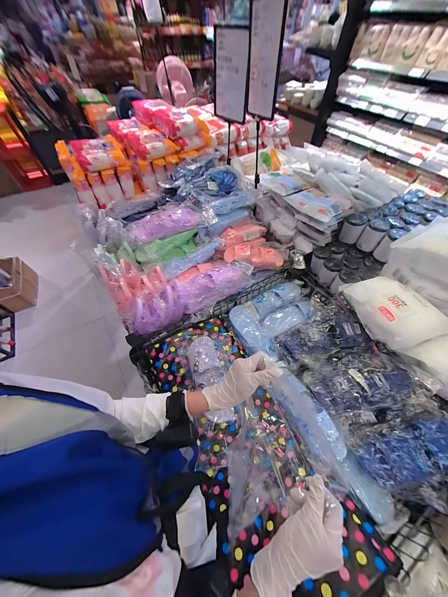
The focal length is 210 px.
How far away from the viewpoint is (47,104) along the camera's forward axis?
172.4cm

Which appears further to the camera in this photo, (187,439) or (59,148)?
(59,148)

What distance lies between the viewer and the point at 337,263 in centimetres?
89.2

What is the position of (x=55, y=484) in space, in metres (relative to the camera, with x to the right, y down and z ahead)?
(-0.137, 0.151, 0.169)

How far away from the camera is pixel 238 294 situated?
929 millimetres

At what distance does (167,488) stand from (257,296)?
0.730 m

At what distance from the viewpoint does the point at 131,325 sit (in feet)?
2.717

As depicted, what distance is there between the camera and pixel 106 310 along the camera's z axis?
2010 mm

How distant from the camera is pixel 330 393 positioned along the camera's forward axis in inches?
25.80

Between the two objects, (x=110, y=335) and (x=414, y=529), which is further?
(x=110, y=335)

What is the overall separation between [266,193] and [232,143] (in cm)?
50.0

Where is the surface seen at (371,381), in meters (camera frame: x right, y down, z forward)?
(0.457, 0.256, 0.646)

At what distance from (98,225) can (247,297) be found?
780 millimetres

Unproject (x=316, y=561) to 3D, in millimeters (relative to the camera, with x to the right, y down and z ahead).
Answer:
(116, 331, 263)

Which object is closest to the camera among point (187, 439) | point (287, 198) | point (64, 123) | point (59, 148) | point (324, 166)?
point (187, 439)

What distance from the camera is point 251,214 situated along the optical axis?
122.6 centimetres

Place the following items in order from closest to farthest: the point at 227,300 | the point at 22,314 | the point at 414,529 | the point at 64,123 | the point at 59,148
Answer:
the point at 414,529
the point at 227,300
the point at 59,148
the point at 64,123
the point at 22,314

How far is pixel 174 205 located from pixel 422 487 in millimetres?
1410

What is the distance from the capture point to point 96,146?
3.880 feet

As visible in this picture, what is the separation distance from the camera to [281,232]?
1076 millimetres

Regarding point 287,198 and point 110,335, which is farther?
point 110,335

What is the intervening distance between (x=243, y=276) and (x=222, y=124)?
3.637 feet

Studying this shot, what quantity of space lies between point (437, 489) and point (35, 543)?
84.9cm
